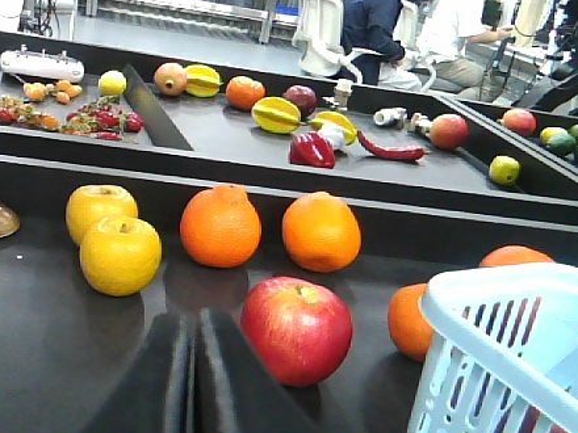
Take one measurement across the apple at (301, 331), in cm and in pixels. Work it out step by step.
Real size ≈ 9.6 cm
Opposite edges: (256, 286), (336, 366)
Size in pixels = sqrt((336 - 256)^2 + (366 - 286)^2) = 113 px
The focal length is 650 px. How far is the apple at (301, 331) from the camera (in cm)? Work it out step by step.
Depth = focal length * real size / size in pixels = 650 * 9.6 / 113 = 55.2 cm
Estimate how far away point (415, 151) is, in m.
1.321
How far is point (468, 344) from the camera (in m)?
0.413
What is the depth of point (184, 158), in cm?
91.4
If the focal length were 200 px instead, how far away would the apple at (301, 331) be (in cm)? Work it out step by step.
Depth = focal length * real size / size in pixels = 200 * 9.6 / 113 = 17.0 cm
